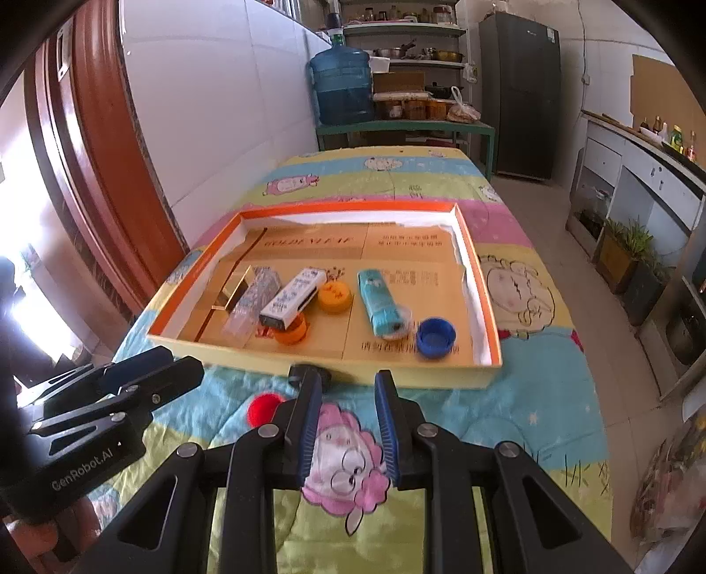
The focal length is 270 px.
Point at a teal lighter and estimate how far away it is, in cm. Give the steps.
Pixel: (383, 313)
Opposite edges: (365, 306), (392, 297)
Apparent size = √((392 − 365)² + (306 − 297)²) = 28 px
Actual size ≈ 2.2 cm
Distance from the camera = focal length × actual size ÷ apparent size = 270 × 2.2 ÷ 28 = 21.2 cm
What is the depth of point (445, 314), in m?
0.223
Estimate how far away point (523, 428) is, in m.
0.147
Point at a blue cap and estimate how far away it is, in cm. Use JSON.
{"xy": [435, 334], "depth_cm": 20.4}
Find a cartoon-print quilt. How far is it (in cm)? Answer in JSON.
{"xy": [347, 521], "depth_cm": 12.5}
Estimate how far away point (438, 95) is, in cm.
159.1
